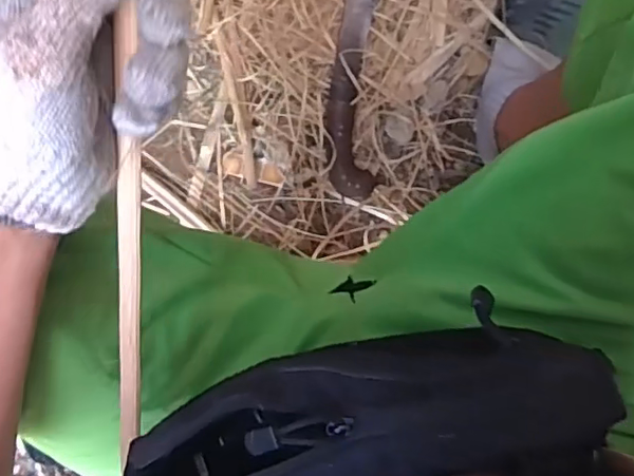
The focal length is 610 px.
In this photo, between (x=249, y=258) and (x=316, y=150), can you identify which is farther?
(x=316, y=150)

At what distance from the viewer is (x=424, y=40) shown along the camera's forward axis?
76.4cm

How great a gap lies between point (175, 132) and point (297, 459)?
62.8cm

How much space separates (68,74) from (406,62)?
582mm

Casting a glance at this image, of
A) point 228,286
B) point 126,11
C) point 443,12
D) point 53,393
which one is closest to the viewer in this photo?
point 126,11

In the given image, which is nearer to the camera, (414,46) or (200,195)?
(414,46)

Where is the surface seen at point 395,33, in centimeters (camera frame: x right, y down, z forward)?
(9.9, -26.1, 76.6)

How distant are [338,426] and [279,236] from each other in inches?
21.63

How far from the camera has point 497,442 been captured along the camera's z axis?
0.910 ft

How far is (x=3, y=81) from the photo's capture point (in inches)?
9.82

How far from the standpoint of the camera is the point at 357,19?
0.746 meters

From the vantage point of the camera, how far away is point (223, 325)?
1.609 ft

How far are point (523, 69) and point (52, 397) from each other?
0.566 metres

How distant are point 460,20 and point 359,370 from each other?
59.0 cm

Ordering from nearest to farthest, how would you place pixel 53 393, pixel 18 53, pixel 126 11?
pixel 18 53 → pixel 126 11 → pixel 53 393

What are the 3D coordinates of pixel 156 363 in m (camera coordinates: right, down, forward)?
(-0.117, 0.090, 0.449)

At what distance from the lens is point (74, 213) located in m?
0.303

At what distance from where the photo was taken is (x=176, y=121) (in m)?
0.828

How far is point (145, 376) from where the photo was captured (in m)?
0.440

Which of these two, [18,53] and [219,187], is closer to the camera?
[18,53]

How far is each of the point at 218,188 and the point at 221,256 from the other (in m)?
0.361

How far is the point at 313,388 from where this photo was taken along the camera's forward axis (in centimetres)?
29.6

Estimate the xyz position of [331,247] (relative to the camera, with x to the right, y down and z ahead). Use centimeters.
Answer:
(1.7, 1.0, 82.9)
